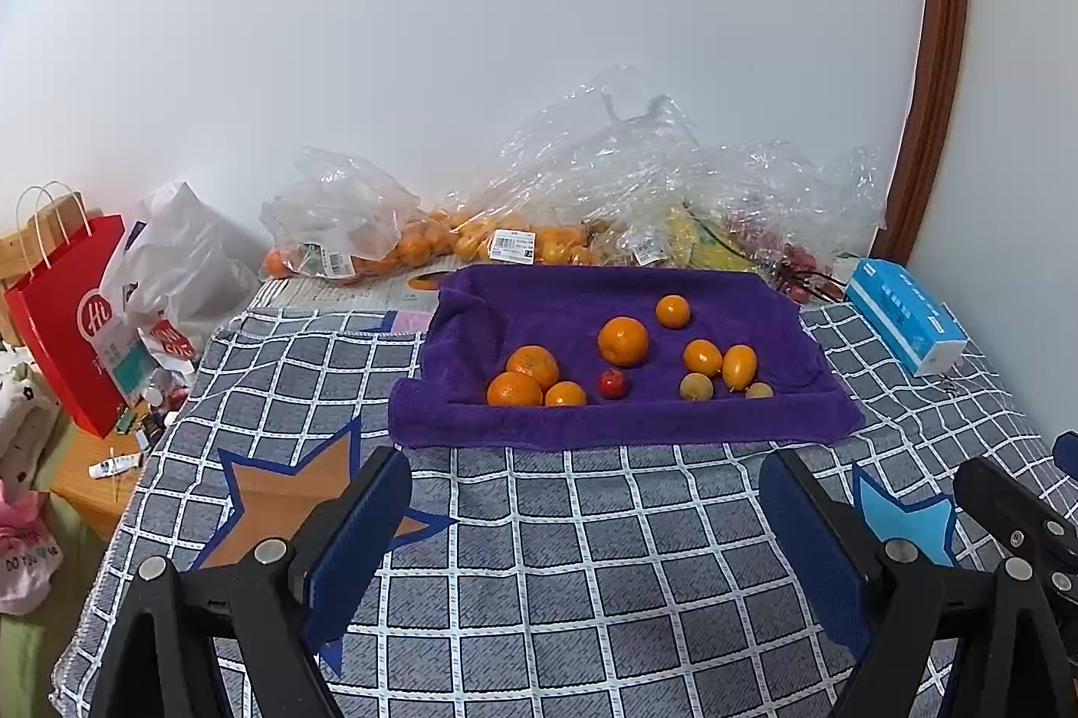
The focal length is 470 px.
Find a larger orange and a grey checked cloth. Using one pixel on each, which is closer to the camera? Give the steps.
Larger orange: at (621, 339), depth ≈ 40.2 cm
Grey checked cloth: at (621, 595), depth ≈ 24.5 cm
Comparison: 24.5 < 40.2
Closer: grey checked cloth
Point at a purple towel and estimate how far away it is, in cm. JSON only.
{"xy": [493, 312], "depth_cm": 44.8}
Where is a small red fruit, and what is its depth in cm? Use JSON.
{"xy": [612, 385], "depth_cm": 38.0}
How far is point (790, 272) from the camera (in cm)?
55.8
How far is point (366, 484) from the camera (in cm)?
8.9
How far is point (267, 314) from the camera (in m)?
0.421
